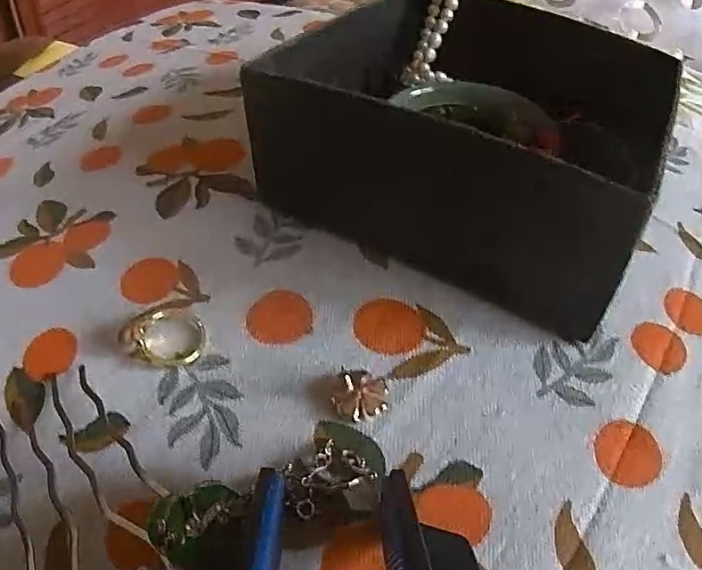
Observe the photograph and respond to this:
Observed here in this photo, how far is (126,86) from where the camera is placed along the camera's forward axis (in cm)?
29.1

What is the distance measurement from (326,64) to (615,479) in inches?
6.74

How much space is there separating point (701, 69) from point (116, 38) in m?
1.939

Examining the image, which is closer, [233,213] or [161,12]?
[233,213]

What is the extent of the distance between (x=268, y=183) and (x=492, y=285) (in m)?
0.086

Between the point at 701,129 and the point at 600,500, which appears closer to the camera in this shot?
the point at 600,500

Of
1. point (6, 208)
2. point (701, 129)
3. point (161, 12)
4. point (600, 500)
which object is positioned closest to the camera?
point (600, 500)

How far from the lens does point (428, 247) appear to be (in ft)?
0.553

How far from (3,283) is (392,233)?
0.482 feet

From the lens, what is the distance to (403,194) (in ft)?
0.526

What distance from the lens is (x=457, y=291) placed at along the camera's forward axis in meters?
0.173

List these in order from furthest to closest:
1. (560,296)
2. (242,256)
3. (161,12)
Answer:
(161,12) → (242,256) → (560,296)

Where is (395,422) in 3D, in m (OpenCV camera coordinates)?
(0.012, 0.036, 0.141)

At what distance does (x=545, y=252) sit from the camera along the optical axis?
14.3cm

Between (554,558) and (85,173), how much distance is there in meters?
0.237

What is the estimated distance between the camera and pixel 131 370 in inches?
6.04

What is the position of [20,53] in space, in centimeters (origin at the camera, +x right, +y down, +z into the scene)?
(-34.6, -26.0, 47.4)

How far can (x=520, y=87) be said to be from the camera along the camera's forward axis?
23.4 cm

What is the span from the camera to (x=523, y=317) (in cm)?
16.5

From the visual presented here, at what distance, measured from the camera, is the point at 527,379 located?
0.150 m

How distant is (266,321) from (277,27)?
259 mm

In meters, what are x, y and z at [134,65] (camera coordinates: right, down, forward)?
(-0.135, -0.144, 0.313)

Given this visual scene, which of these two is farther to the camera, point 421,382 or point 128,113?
point 128,113
